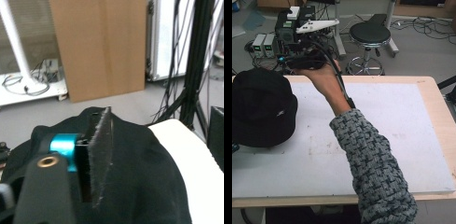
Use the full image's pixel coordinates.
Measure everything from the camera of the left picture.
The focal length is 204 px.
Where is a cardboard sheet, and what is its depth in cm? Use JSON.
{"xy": [98, 46], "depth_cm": 171.5}
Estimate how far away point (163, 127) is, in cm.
63.4
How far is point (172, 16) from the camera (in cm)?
172.1
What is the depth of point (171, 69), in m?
1.159
